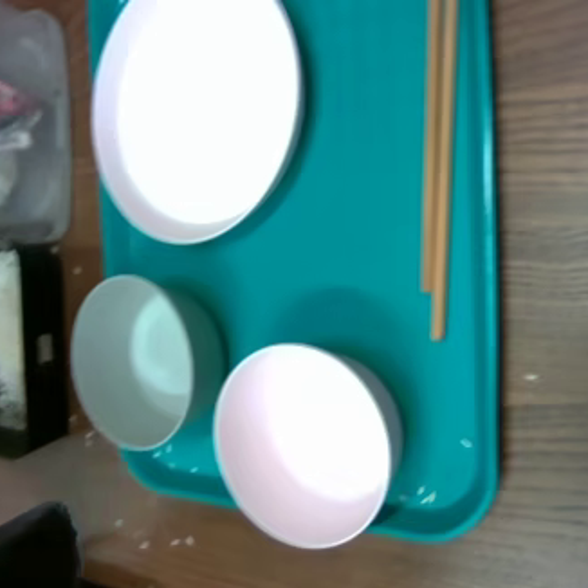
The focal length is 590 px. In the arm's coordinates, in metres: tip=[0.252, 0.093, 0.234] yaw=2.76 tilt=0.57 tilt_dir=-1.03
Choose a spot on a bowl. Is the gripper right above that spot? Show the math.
Bowl: pixel (148, 359)
Spot straight below the gripper: (564, 350)
Offset right in the picture ≈ -0.305 m
Offset up in the picture ≈ -0.030 m
Picture right, in the arm's axes = (cos(yaw), sin(yaw)) = (cos(2.76), sin(2.76)) = (-0.928, 0.372)
Picture up, in the arm's axes = (-sin(yaw), cos(yaw)) = (-0.372, -0.928)
Move = offset right × picture right + offset up × picture up = -0.305 × (-0.928, 0.372) + (-0.030) × (-0.372, -0.928) = (0.294, -0.086) m
Target = tip + move = (0.252, 0.093) + (0.294, -0.086) = (0.546, 0.007) m
Distance to move = √(0.294² + (-0.086)²) = 0.306 m
Lined up (within 0.02 m)? 0.306 ≥ 0.02, so no
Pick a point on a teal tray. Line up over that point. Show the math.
Teal tray: pixel (305, 278)
Spot straight below the gripper: (564, 350)
Offset right in the picture ≈ -0.162 m
Offset up in the picture ≈ 0.035 m
Picture right, in the arm's axes = (cos(yaw), sin(yaw)) = (cos(2.76), sin(2.76)) = (-0.928, 0.372)
Picture up, in the arm's axes = (-sin(yaw), cos(yaw)) = (-0.372, -0.928)
Move = offset right × picture right + offset up × picture up = -0.162 × (-0.928, 0.372) + 0.035 × (-0.372, -0.928) = (0.137, -0.093) m
Target = tip + move = (0.252, 0.093) + (0.137, -0.093) = (0.389, 0.000) m
Distance to move = √(0.137² + (-0.093)²) = 0.166 m
Lined up to begin with (within 0.02 m)? 0.166 ≥ 0.02, so no
